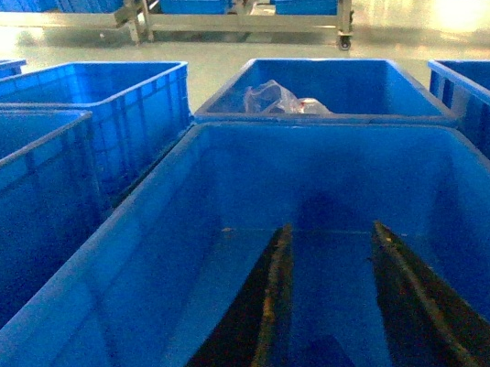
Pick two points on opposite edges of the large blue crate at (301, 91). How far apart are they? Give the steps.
Physical size ≈ 34.3 cm
Opposite edges: (219, 90), (429, 93)
Size in the image = √((429 − 219)² + (93 − 90)²) = 210 px
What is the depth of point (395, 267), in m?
0.082
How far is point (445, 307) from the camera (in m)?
0.069
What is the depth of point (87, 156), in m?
0.502
